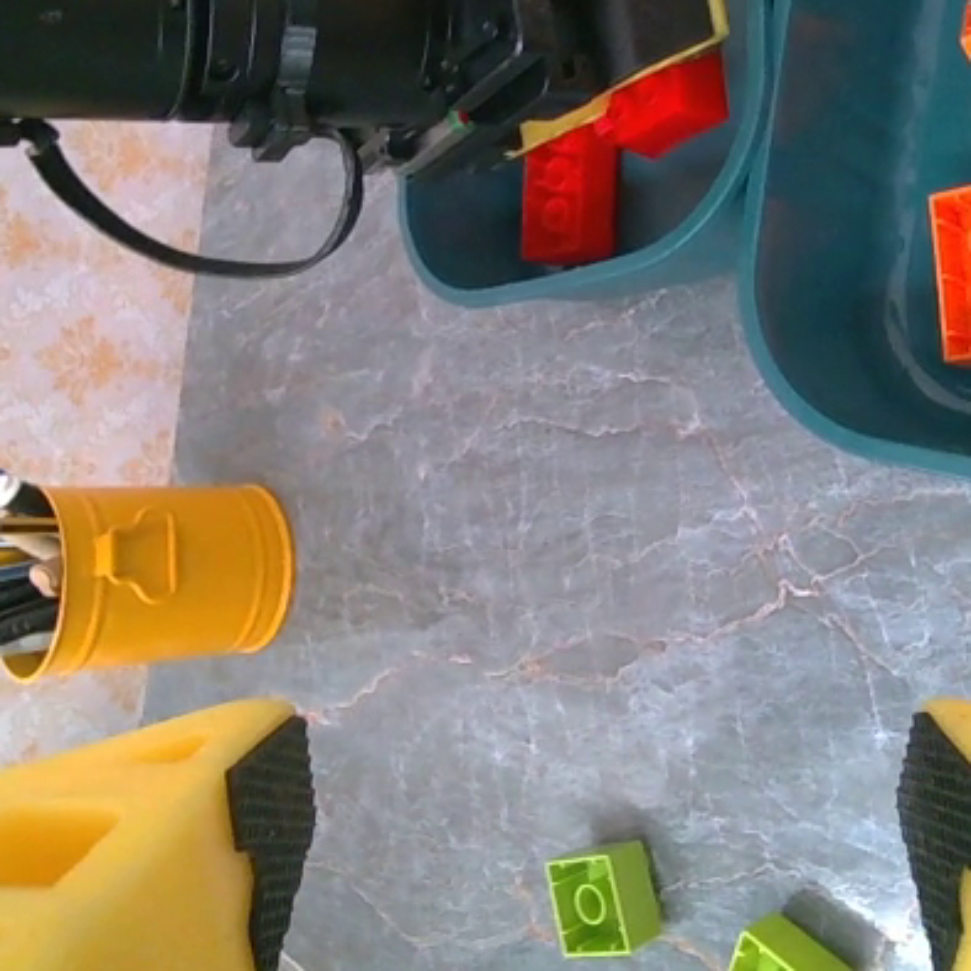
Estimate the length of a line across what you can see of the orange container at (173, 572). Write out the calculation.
Real size ≈ 11.1 cm
Edges: (61, 583), (290, 580)
Size in pixels = √((290 − 61)² + (583 − 580)²) = 229 px
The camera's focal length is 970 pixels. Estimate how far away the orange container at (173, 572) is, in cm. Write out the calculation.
Distance = focal length × real size ÷ size in pixels = 970 × 11.1 ÷ 229 = 47.0 cm
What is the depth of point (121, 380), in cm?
65.4
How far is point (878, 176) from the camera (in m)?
0.292
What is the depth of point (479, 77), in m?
0.219
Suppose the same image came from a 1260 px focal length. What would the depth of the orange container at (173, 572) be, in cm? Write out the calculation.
Distance = focal length × real size ÷ size in pixels = 1260 × 11.1 ÷ 229 = 61.1 cm
